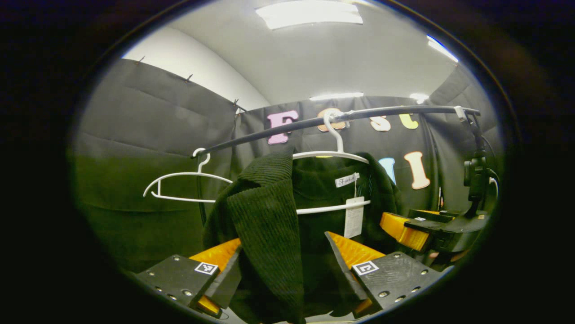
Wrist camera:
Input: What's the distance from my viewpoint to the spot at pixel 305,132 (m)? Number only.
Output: 1.154
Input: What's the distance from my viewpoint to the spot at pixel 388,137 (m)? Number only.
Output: 0.879
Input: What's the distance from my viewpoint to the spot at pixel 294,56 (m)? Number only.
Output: 1.742
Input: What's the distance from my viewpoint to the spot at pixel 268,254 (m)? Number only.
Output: 0.098
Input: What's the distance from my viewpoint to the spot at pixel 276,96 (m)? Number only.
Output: 2.876
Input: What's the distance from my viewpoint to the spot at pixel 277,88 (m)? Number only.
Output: 2.609
